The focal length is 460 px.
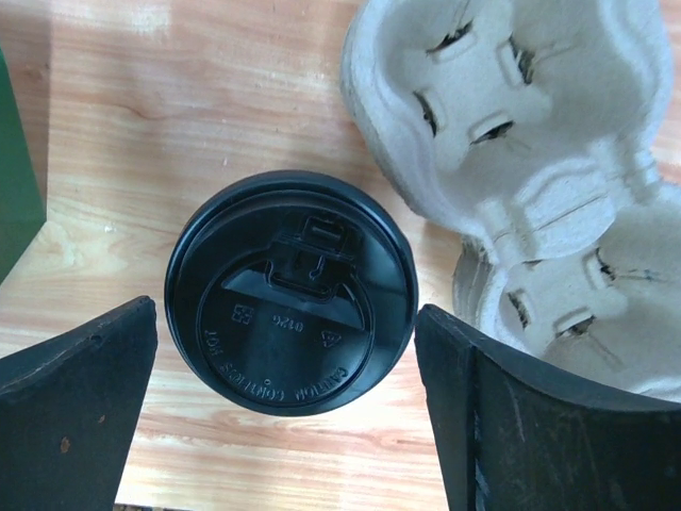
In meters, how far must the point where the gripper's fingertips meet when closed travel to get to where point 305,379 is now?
0.025

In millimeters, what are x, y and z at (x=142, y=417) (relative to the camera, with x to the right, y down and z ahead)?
(-123, 100, 273)

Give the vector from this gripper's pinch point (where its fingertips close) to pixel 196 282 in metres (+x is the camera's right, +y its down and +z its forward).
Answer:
(-0.027, -0.009, -0.008)

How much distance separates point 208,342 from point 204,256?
0.028 metres

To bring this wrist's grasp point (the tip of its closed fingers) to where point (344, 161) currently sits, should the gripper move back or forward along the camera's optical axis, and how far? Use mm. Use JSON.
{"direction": "forward", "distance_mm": 92}

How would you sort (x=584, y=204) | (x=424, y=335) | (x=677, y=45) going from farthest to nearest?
(x=677, y=45) > (x=584, y=204) > (x=424, y=335)

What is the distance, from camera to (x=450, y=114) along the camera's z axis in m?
0.206

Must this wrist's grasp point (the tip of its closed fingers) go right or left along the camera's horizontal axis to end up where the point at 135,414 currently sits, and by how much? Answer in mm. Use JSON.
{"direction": "left", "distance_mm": 41}

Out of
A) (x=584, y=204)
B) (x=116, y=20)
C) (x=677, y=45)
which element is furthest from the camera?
(x=677, y=45)

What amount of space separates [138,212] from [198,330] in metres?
0.123

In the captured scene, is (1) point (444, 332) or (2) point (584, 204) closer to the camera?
(1) point (444, 332)

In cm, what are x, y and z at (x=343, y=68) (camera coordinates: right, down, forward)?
(0.1, -7.1, 17.3)

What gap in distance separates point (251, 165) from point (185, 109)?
0.043 metres

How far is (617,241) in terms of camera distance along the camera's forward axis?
21.9 cm

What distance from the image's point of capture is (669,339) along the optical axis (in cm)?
22.0

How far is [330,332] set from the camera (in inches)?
5.90

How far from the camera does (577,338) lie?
236 millimetres

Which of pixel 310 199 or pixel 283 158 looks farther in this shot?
pixel 283 158

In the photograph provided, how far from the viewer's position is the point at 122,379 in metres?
0.117

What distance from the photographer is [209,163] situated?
234mm

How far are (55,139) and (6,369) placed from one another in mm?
182

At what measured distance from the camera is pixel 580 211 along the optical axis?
0.180 meters

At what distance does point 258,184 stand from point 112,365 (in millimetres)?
67

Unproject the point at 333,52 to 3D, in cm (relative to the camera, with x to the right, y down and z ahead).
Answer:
(-0.4, -10.0, 22.4)

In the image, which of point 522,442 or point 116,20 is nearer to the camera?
point 522,442

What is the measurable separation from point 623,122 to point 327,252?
0.127 meters

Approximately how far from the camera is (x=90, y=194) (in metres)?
0.233
